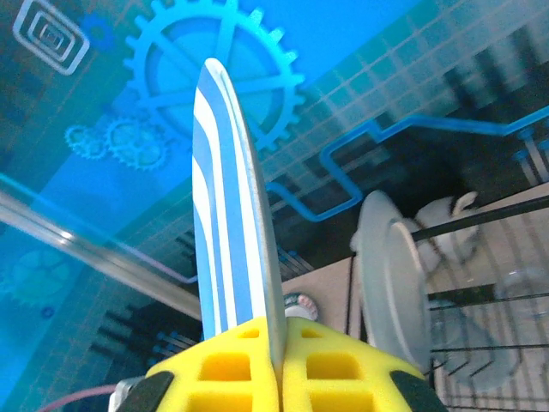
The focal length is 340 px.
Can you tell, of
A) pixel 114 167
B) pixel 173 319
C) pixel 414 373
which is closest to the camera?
pixel 414 373

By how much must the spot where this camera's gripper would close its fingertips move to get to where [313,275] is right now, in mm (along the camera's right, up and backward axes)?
(96, -134, -770)

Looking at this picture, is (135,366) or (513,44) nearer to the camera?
(513,44)

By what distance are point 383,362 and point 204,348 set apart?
3.7cm

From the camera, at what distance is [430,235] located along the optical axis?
405 mm

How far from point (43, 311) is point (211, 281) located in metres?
0.795

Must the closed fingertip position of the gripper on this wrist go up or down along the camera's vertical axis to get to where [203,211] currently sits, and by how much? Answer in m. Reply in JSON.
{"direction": "up", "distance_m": 0.033}

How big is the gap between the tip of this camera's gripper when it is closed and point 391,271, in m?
0.212

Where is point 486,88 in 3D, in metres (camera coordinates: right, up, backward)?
(0.307, 0.176, -0.484)

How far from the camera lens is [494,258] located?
0.573 m

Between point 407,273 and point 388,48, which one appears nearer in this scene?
point 407,273

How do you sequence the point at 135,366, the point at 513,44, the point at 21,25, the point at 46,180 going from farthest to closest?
the point at 135,366 > the point at 46,180 > the point at 21,25 > the point at 513,44

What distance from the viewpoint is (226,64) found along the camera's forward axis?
0.508 metres

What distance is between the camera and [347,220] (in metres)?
0.721

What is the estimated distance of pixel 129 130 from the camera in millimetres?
618

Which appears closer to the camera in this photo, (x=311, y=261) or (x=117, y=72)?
(x=117, y=72)

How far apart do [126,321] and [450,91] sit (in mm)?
917

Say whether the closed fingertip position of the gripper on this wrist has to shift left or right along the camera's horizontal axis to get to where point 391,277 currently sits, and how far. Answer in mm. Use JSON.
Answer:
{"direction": "right", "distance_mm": 95}

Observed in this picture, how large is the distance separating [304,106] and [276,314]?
1.667 ft

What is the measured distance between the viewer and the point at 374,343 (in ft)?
0.812

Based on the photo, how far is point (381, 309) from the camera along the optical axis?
26.1cm

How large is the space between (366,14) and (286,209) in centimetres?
39.3

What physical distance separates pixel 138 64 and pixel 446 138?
51.1 cm

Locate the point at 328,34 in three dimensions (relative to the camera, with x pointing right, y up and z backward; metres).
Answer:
(0.072, 0.240, -0.460)

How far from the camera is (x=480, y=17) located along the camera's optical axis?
0.421 metres

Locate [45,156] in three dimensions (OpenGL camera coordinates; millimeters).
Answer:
(-475, 109, -687)

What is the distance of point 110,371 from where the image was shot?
0.829 m
